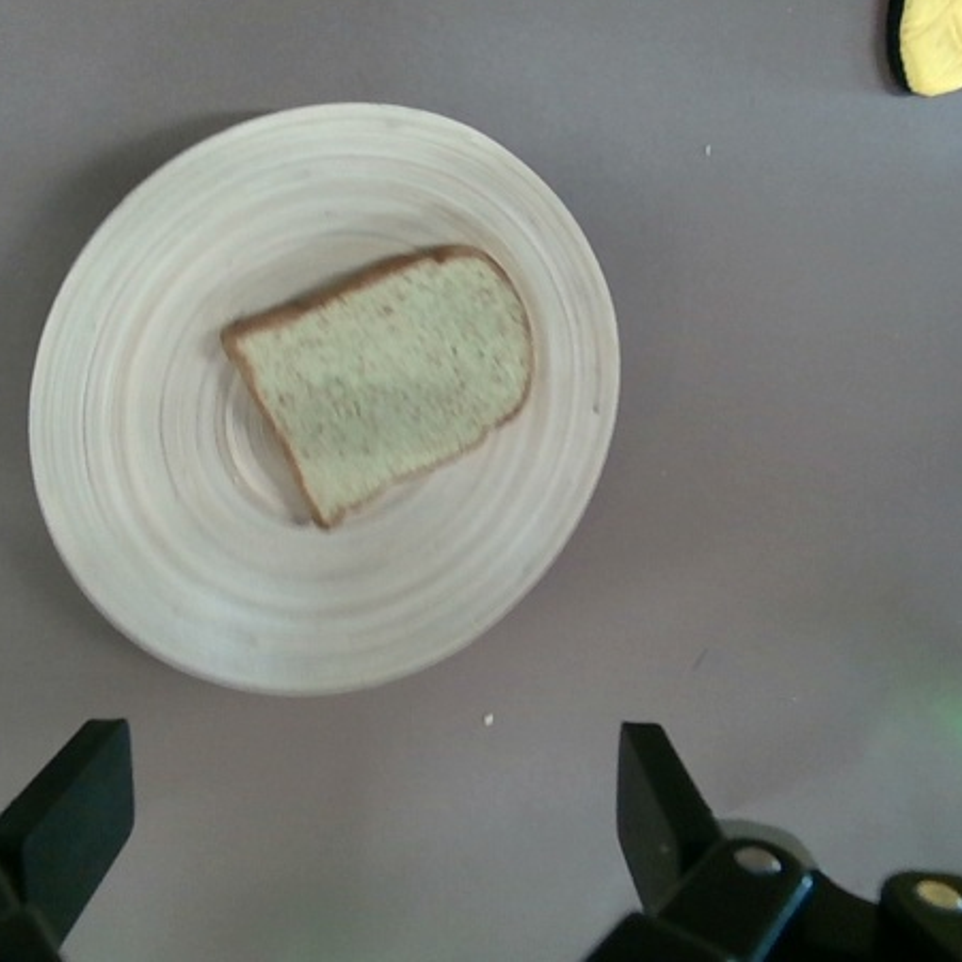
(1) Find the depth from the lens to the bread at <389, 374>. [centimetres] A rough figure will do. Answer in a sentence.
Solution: In camera coordinates, the bread at <389, 374> has a depth of 42 centimetres.
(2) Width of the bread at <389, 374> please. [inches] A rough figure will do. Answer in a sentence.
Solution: From the image, the width of the bread at <389, 374> is estimated at 6 inches.
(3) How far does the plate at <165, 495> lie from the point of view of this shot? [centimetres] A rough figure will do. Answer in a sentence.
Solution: In this image, the depth of the plate at <165, 495> is roughly 41 centimetres.
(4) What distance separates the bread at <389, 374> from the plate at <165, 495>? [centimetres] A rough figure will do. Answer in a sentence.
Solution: The 3D distance between the bread at <389, 374> and the plate at <165, 495> comes to 13 centimetres.
